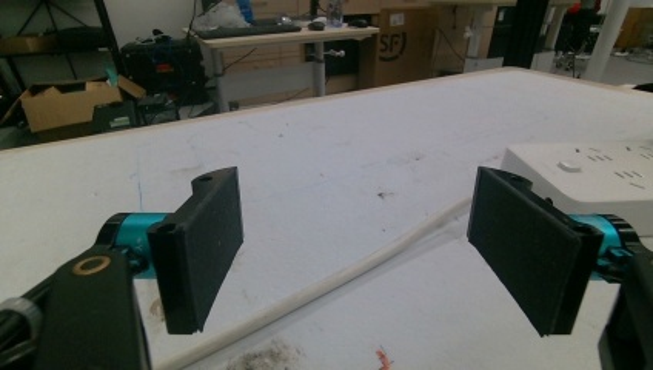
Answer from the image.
### Is point column 116, row 108 less than 1.1 meters out from the lens? (yes/no)
no

### Is point column 94, row 84 less than 1.2 meters out from the lens? (yes/no)
no

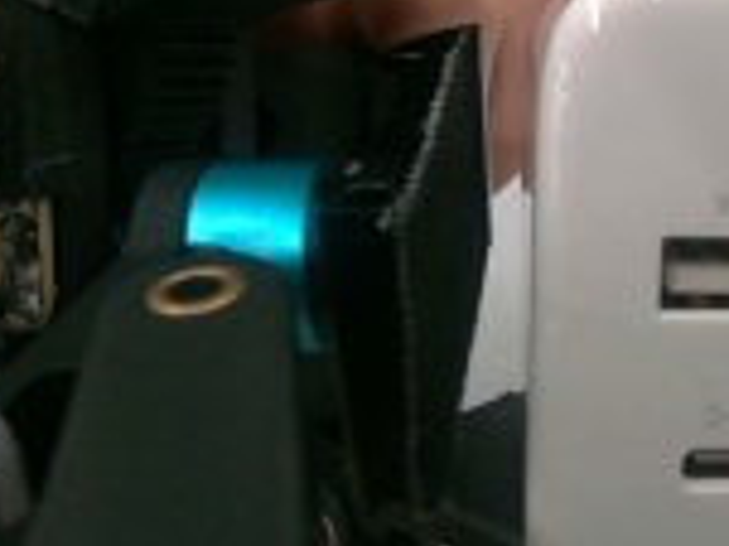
### Is point column 610, row 413 less than 0.045 meters out from the lens? (yes/no)
no

### Is point column 31, row 65 less than 0.07 meters out from the lens? (yes/no)
no

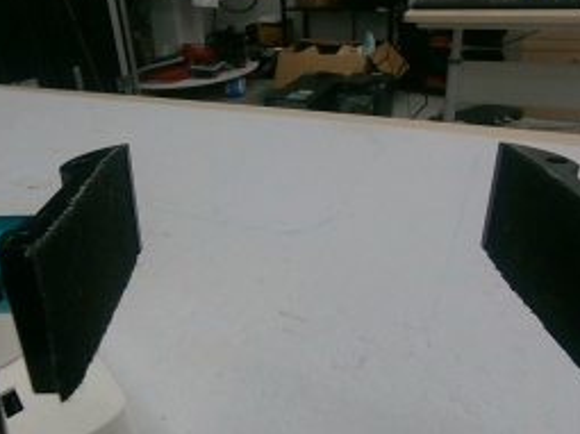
### Is point column 428, row 366 less than 0.15 meters out from the lens? (yes/no)
no

### Is point column 403, row 248 less than 0.13 meters out from the lens? (yes/no)
no

